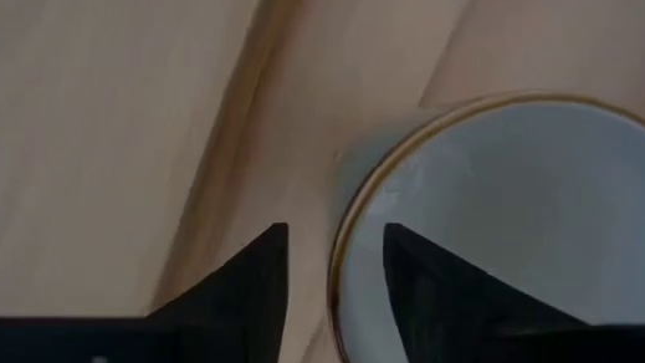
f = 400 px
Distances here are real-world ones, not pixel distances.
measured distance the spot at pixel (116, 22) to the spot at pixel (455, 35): 15.3 centimetres.
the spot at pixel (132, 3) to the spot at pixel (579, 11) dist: 20.5 centimetres.
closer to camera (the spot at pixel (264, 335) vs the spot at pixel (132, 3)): The spot at pixel (264, 335).
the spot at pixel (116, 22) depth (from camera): 14.7 centimetres.
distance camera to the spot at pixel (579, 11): 20.0 centimetres.
